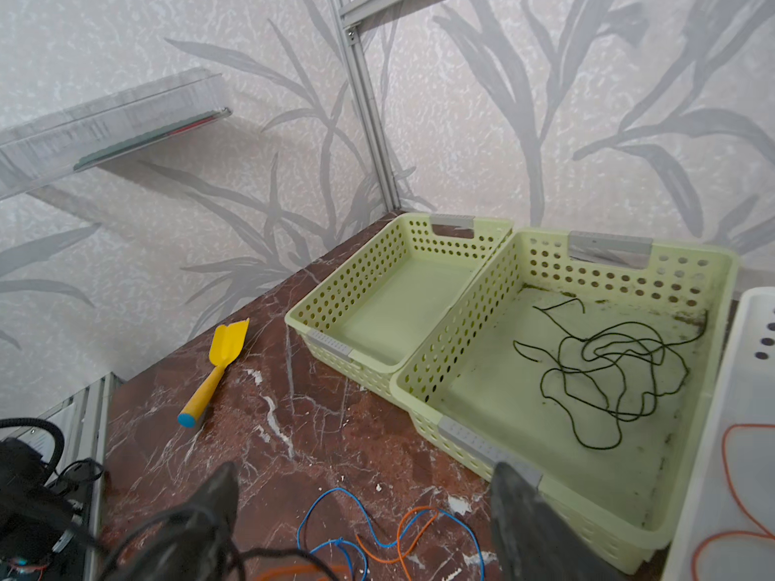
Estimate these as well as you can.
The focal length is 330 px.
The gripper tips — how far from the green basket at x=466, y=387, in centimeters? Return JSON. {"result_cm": 32}
